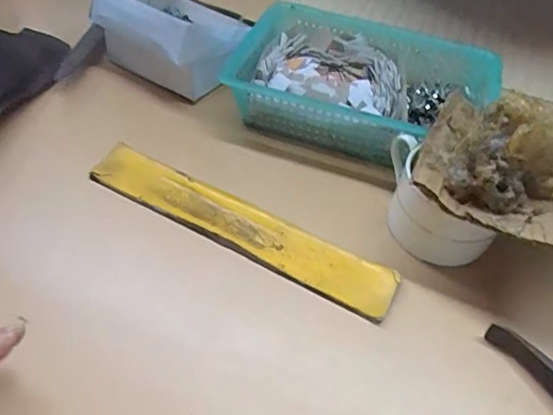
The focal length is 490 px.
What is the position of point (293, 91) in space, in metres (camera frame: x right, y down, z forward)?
(0.014, -0.102, 0.437)

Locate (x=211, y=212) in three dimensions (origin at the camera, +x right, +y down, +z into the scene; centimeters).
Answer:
(-5.6, 0.5, 41.8)

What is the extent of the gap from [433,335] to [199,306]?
17.4 cm

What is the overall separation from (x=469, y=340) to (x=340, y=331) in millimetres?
93

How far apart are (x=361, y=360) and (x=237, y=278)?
0.112 m

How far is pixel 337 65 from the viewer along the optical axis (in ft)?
1.657

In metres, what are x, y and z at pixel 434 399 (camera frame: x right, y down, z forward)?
(0.103, 0.127, 0.327)

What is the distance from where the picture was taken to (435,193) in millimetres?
347

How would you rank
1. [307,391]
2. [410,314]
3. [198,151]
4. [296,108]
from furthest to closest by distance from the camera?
[198,151] → [296,108] → [410,314] → [307,391]

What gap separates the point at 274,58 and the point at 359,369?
0.305m

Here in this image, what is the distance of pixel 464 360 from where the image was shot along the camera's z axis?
0.350 metres

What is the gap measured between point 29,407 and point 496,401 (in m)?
0.308

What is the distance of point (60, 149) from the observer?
45.5 centimetres

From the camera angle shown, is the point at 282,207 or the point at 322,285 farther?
the point at 282,207

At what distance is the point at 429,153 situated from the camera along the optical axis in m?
0.369

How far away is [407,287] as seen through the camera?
38.0 centimetres

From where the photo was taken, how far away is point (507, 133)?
33.2 cm

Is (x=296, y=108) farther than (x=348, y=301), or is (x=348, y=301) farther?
(x=296, y=108)

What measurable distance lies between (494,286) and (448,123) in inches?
5.25

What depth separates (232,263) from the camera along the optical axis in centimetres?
39.9

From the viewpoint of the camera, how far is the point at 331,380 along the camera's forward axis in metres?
0.329

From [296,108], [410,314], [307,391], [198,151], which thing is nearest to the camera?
[307,391]

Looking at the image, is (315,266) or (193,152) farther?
(193,152)
